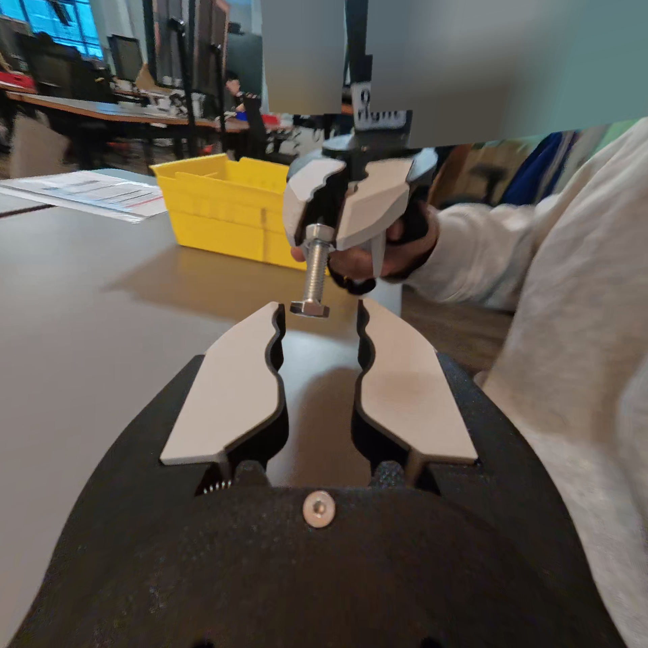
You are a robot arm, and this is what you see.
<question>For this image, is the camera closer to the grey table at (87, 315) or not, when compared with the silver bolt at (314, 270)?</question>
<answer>No.</answer>
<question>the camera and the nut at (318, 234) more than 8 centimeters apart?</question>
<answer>Yes.</answer>
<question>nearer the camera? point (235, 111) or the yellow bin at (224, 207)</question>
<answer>The yellow bin at (224, 207).</answer>
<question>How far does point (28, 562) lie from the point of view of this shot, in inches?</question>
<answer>5 inches.</answer>
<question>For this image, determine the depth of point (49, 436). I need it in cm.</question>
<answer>17 centimeters.</answer>
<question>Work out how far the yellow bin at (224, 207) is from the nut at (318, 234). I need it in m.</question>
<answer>0.29 meters.</answer>
